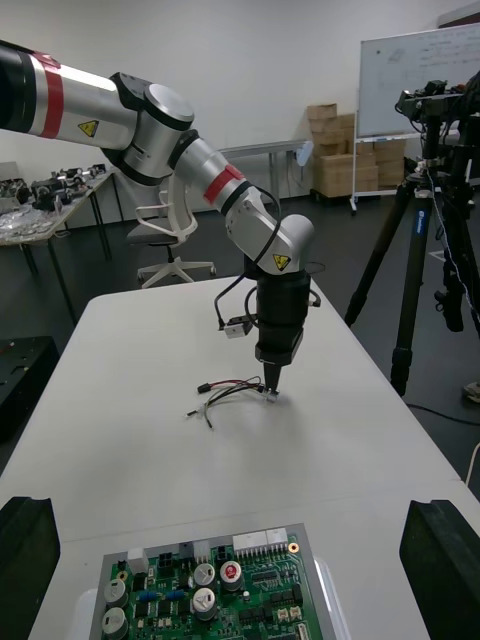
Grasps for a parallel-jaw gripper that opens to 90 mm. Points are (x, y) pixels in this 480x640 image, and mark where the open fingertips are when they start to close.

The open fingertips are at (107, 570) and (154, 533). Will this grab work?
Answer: No

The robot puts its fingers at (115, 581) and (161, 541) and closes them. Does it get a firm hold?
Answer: Yes

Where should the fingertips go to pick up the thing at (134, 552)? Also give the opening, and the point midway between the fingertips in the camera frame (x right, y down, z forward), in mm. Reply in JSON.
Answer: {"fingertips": [[119, 567], [159, 556]], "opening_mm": 36, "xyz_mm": [-87, 219, 354]}

